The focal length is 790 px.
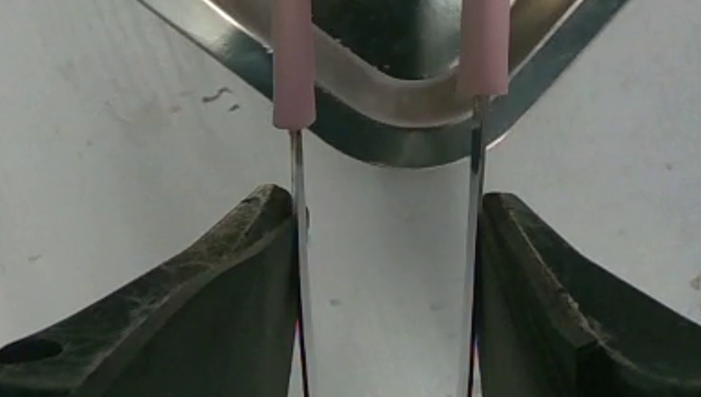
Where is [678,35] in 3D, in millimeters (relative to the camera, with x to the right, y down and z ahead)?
(87, -43, 201)

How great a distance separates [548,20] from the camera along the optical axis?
0.196 m

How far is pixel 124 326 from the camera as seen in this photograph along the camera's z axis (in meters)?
0.084

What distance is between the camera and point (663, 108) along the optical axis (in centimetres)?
20.9

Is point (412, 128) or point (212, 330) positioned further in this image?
point (412, 128)

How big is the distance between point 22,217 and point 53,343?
159mm

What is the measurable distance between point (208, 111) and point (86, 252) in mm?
55

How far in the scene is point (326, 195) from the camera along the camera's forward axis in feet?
0.727

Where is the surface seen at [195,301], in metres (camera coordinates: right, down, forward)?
(-0.017, 0.011, 0.092)

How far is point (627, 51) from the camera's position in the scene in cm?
20.3

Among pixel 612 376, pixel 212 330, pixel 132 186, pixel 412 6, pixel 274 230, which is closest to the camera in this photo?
pixel 612 376

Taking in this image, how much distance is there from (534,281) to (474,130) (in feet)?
0.377

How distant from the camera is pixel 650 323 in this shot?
3.28 inches

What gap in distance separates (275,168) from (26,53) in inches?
2.81

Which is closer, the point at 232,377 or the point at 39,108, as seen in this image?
the point at 232,377

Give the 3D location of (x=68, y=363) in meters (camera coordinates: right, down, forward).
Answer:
(-0.024, 0.014, 0.071)

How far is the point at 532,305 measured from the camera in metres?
0.089

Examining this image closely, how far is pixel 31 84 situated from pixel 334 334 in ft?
0.358

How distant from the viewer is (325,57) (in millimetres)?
203

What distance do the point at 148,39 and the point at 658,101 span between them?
0.137 meters

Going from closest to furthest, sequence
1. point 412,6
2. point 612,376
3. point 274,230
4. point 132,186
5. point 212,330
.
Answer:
point 612,376 < point 212,330 < point 274,230 < point 412,6 < point 132,186

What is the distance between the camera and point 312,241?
0.746ft
